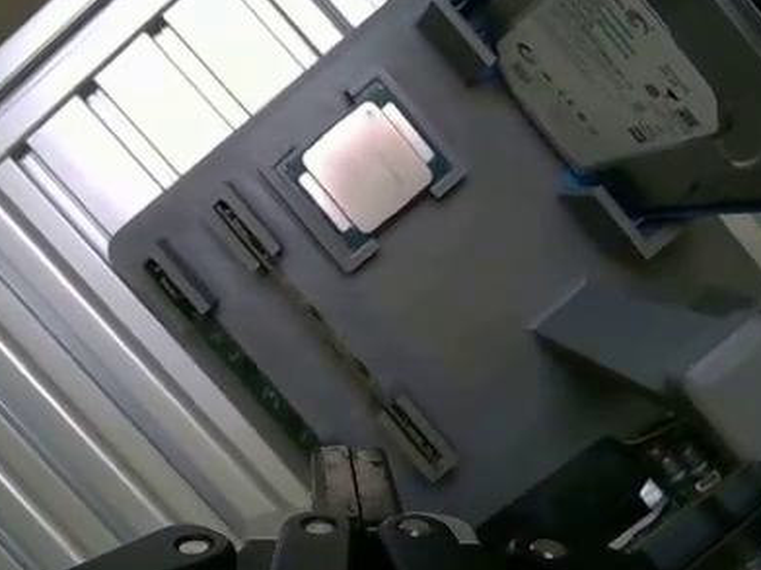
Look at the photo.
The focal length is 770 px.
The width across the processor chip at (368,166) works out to 5.0 cm.
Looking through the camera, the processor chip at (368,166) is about 30.7 cm away.
